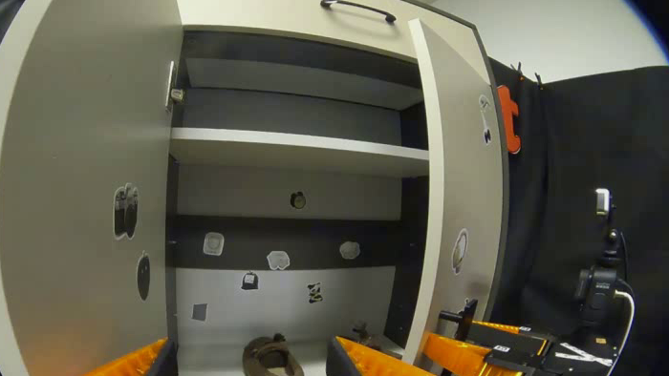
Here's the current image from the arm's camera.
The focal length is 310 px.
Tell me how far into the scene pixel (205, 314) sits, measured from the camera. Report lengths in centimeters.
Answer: 52.7
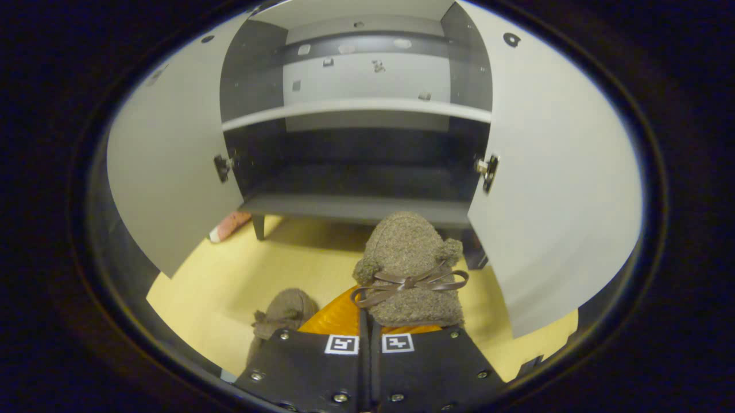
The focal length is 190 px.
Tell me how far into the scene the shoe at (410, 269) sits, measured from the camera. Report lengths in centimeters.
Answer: 12.5
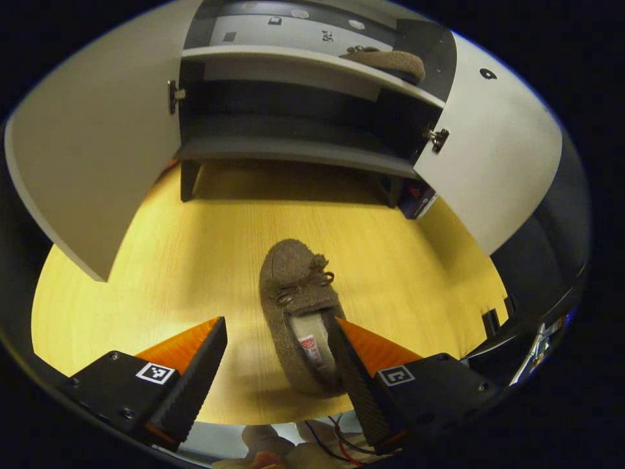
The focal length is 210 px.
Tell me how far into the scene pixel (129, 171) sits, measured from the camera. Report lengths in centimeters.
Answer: 12.6
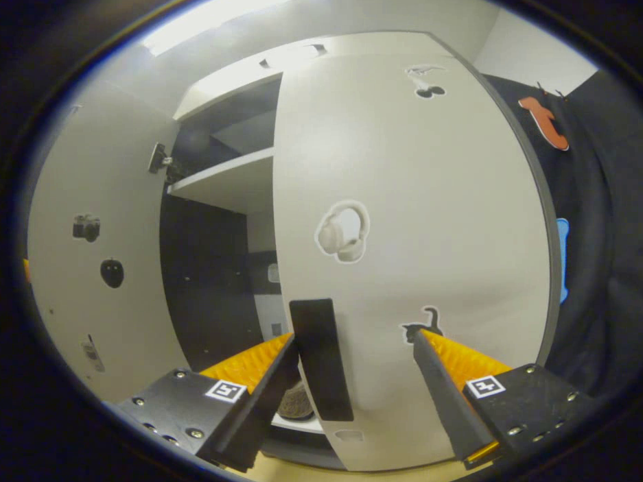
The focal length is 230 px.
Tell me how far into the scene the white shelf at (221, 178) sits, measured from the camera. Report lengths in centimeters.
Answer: 31.9
